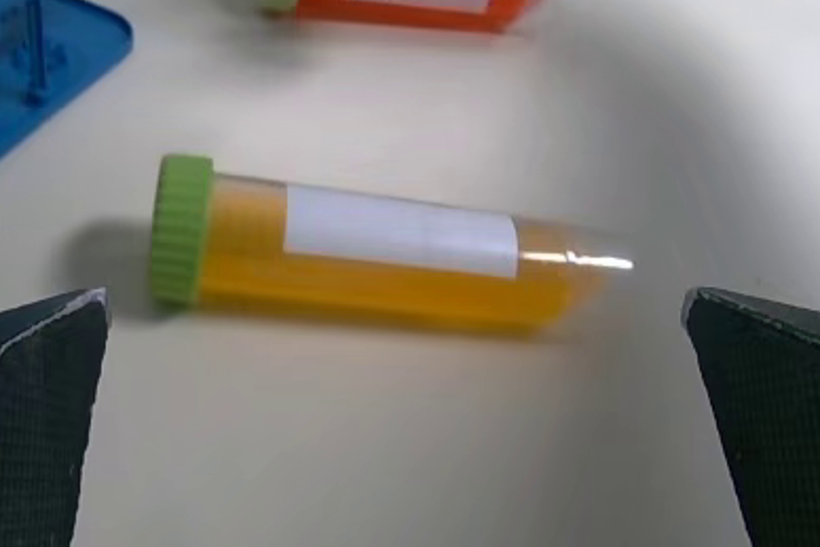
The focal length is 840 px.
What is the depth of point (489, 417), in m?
0.192
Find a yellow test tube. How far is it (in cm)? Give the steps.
Pixel: (239, 243)
Edge pixels: (152, 227), (610, 278)
Size in the image = √((610 - 152)² + (278 - 227)²) = 461 px
Physical size ≈ 11.1 cm
Depth = focal length × physical size / size in the image = 840 × 11.1 / 461 = 20.2 cm
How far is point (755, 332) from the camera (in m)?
0.086
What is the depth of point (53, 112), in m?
0.239
